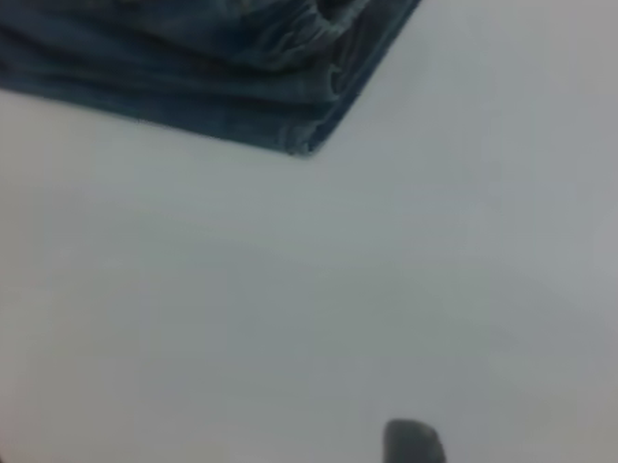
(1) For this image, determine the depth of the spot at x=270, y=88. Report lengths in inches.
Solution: 20.9
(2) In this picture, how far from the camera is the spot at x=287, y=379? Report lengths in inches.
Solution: 17.0
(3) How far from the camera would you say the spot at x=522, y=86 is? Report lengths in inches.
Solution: 21.9
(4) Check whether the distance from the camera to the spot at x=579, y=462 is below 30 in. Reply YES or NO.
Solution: YES
